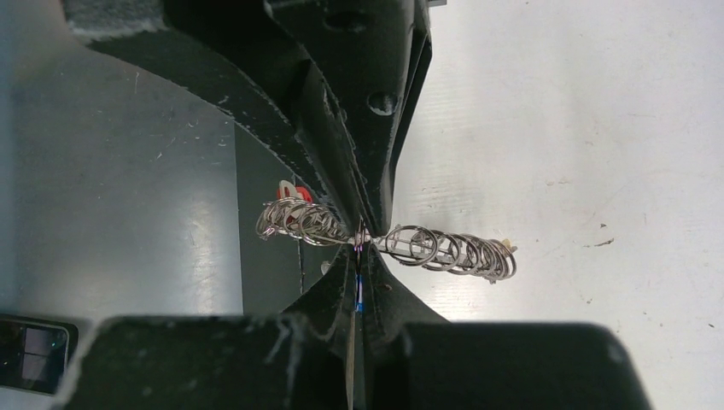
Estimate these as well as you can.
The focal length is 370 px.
[request] From the camera's viewpoint, is the spot at pixel (656, 247) closer in than the spot at pixel (160, 49)?
a: Yes
b: No
[reply] b
[request] Find out if the spot at pixel (664, 330) is farther than 0.1 m from the camera
a: No
b: Yes
[reply] b
[request] how far away is the spot at pixel (628, 83) from the camera in this shot
a: 0.343 m
b: 0.525 m
[reply] a
[request] What's the difference between how far the spot at pixel (186, 201) is and how far the spot at pixel (651, 345) is from the camera?
a: 0.021 m
b: 0.077 m
c: 0.040 m
[reply] b
[request] Can you tell how far the spot at pixel (579, 147) is from the camera?
a: 1.120 m
b: 0.193 m
c: 0.624 m
d: 0.347 m
[reply] d
[request] Estimate the true distance between the spot at pixel (656, 247) and the spot at pixel (651, 345).
a: 0.089 m
b: 0.047 m
[reply] a
[request] Distance from the spot at pixel (628, 83) to the spot at pixel (160, 49)?
a: 0.860 m
b: 0.408 m
c: 0.092 m
d: 0.194 m
[reply] b
